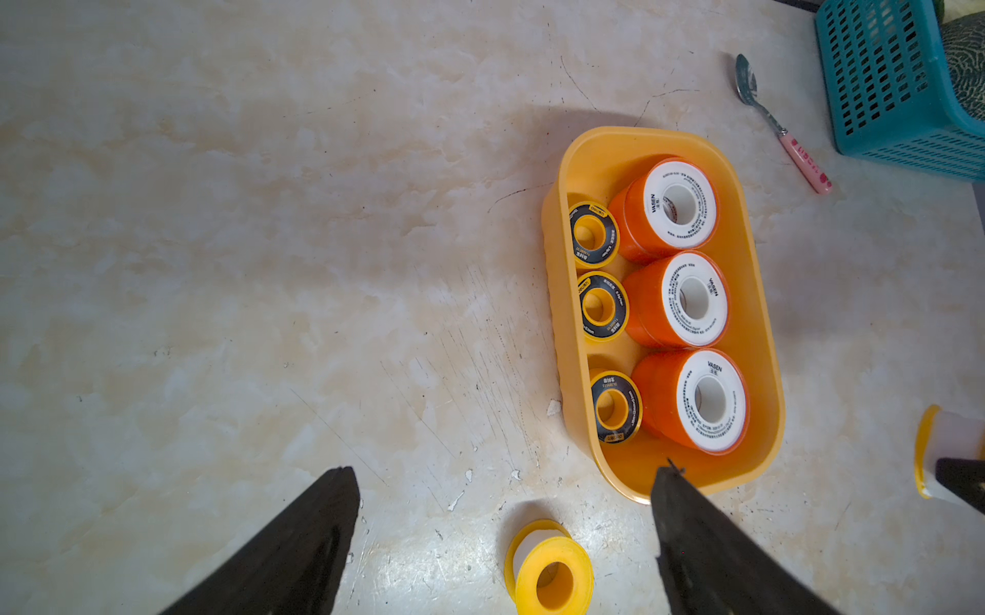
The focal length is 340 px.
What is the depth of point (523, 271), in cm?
28.5
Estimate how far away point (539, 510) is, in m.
0.259
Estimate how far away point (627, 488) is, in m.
0.210
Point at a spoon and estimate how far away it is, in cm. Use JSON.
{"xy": [768, 114], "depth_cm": 38.3}
